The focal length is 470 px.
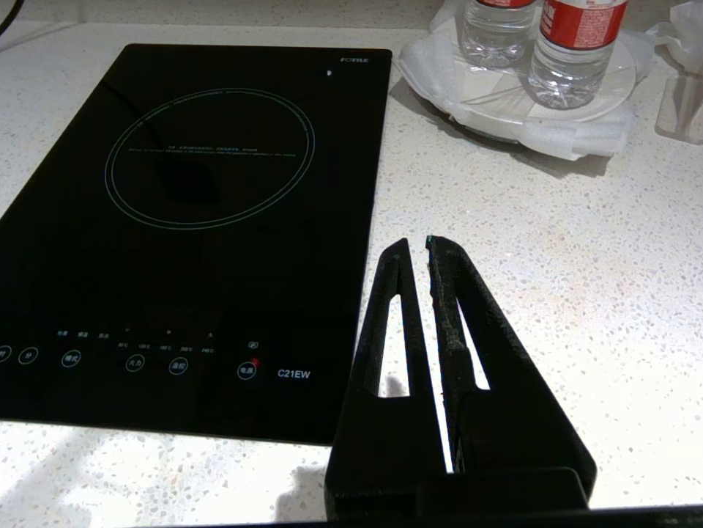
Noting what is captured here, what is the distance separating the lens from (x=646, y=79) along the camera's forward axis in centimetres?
47.5

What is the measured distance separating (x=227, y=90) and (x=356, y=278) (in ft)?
0.899

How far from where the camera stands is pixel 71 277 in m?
0.373

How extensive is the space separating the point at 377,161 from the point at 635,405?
277mm

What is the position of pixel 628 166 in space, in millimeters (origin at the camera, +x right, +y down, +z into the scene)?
(250, -89, 405)

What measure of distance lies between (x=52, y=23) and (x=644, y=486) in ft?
2.544

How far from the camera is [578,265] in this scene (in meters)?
0.349

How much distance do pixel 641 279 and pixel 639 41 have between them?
11.12 inches

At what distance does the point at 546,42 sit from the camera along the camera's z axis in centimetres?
37.3

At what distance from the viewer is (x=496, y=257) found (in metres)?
0.359

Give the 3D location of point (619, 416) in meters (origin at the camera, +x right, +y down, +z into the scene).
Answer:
(0.169, 0.096, 0.282)

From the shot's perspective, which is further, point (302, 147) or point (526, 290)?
point (302, 147)

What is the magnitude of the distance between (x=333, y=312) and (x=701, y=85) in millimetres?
436

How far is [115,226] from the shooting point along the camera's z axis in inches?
15.73

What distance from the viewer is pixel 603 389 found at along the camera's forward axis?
293 mm

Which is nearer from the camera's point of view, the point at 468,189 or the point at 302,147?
the point at 468,189

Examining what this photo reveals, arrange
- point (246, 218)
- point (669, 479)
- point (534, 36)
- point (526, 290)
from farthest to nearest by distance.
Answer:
point (534, 36) > point (246, 218) > point (526, 290) > point (669, 479)

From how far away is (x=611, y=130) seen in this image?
37.2 centimetres

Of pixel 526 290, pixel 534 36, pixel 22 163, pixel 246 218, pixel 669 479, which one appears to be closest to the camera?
pixel 669 479

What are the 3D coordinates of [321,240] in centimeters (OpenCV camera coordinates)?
(-2.3, -1.8, 37.5)

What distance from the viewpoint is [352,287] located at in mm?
347

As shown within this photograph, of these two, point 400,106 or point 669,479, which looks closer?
point 669,479

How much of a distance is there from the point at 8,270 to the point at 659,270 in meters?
0.501
